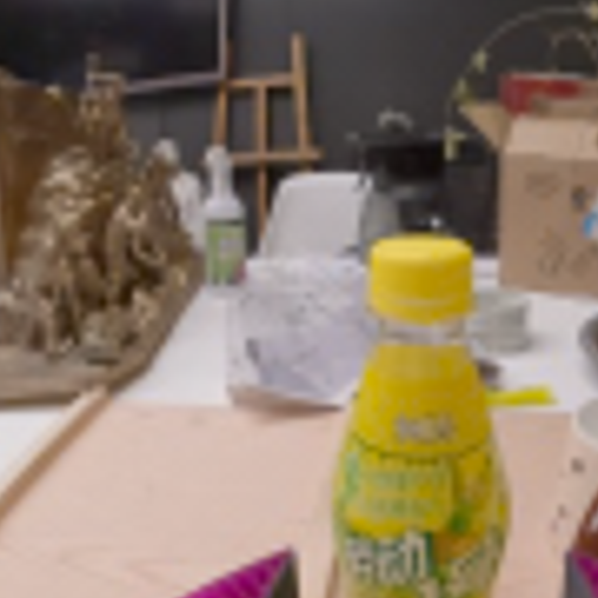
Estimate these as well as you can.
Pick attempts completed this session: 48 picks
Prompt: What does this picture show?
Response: A bottle with a yellow cap stands in front of a cluttered white table, with a gold-brown sculpture on the left, a cardboard box on the right and a wooden easel against a dark wall.

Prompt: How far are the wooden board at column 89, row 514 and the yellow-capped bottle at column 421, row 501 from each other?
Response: approx. 33.5 centimetres

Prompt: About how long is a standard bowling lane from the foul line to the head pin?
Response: About 18 metres (60 feet).

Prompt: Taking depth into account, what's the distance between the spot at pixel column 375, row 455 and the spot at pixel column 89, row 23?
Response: approx. 285.5 centimetres

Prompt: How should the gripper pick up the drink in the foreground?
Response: Grip its sides gently and keep it upright.

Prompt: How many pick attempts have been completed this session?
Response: 48 picks have been completed this session.

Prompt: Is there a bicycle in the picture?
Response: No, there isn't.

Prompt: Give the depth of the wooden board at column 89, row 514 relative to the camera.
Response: approx. 41.0 centimetres

